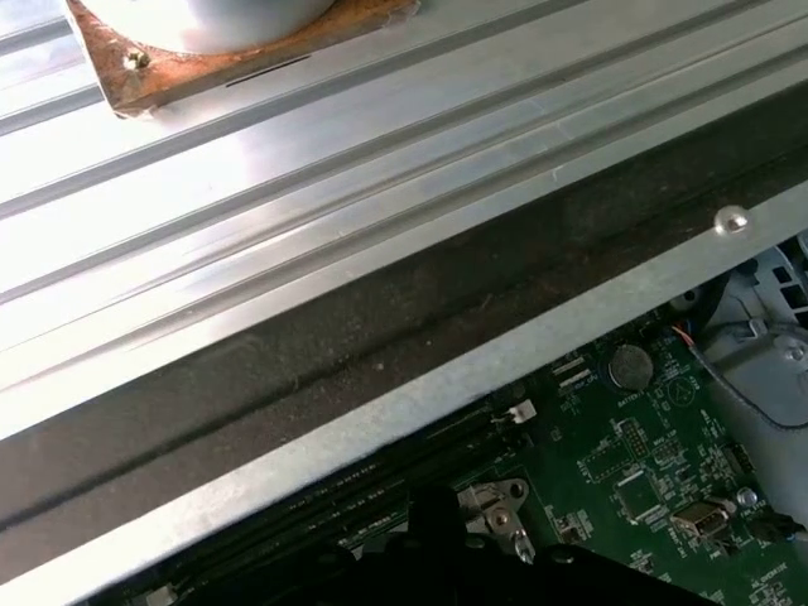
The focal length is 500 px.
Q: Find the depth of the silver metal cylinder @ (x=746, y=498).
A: 0.21 m
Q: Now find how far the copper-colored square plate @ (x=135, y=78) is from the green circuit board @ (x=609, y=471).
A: 0.28 m
